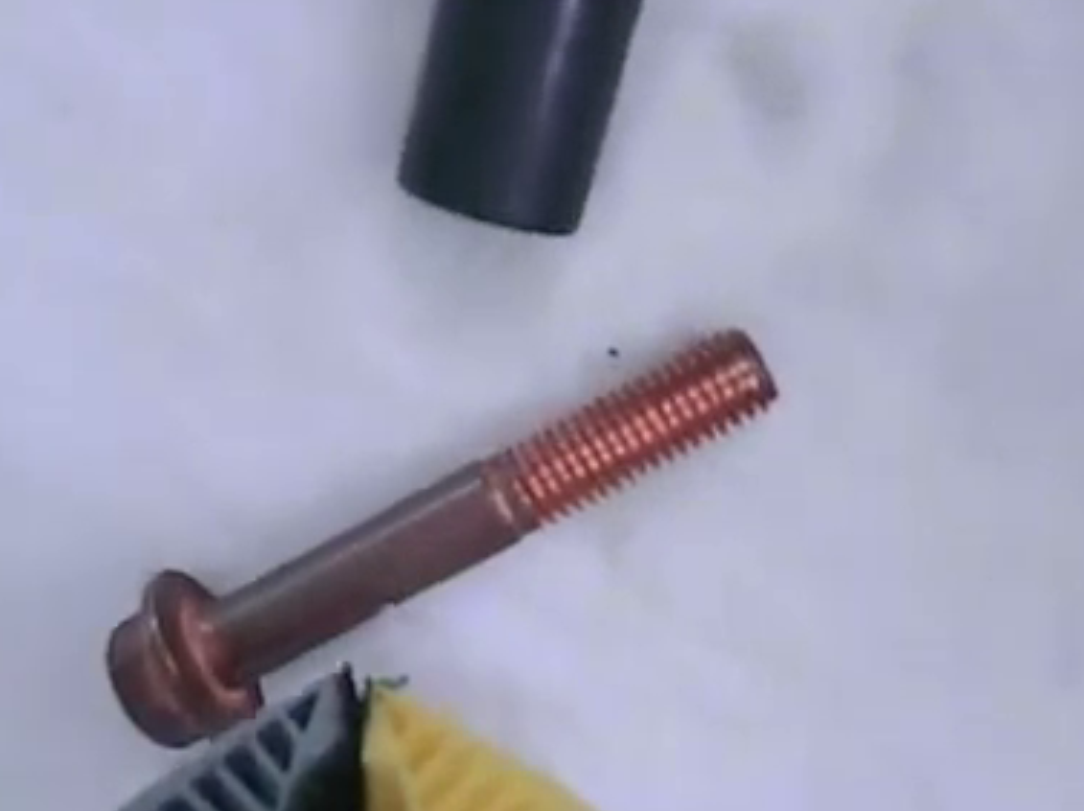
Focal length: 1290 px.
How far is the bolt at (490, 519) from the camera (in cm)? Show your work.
Real size ≈ 7.8 cm
Opposite edges: (113, 687), (775, 393)
Apparent size = √((775 - 113)² + (687 - 393)²) = 724 px
Depth = focal length · real size / apparent size = 1290 · 7.8 / 724 = 13.9 cm
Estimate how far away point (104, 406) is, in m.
0.139
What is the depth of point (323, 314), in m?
0.134
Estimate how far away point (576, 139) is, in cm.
11.5
